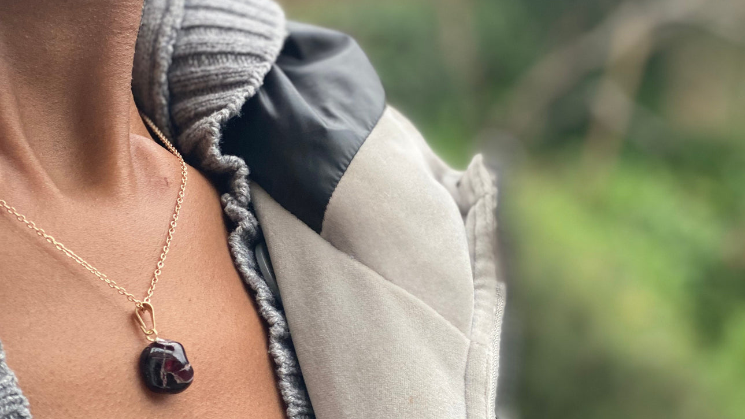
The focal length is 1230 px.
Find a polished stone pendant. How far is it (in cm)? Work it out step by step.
Location: (165, 367)
Endpoints: (148, 345), (184, 390)
Size in pixels = √((184 - 148)² + (390 - 345)²) = 58 px
Actual size ≈ 1.7 cm
Distance = focal length · actual size / size in pixels = 1230 · 1.7 / 58 = 36.1 cm
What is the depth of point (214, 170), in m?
0.426
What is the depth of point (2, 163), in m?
0.376
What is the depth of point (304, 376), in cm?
39.7
